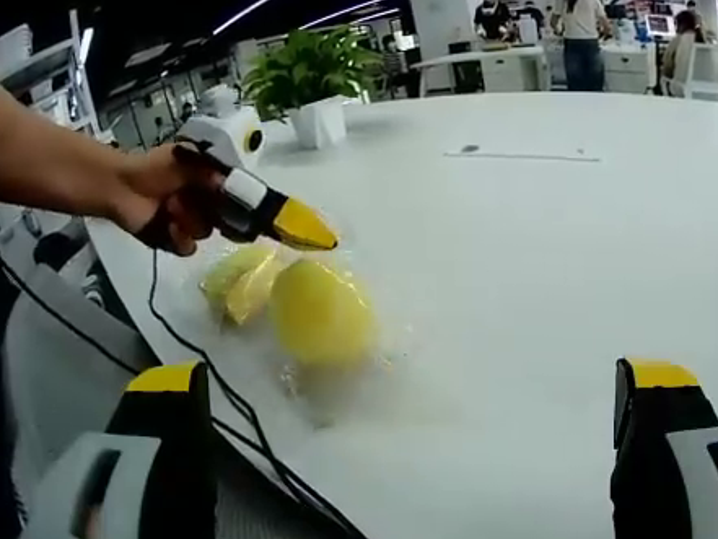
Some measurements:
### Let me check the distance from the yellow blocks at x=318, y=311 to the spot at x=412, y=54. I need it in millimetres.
5812mm

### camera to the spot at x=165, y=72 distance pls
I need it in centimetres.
483.9cm

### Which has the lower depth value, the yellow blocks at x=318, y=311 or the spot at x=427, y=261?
The yellow blocks at x=318, y=311

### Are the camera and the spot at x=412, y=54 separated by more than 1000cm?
No

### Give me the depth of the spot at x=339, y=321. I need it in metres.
0.253m

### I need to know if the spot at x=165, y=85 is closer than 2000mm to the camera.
No

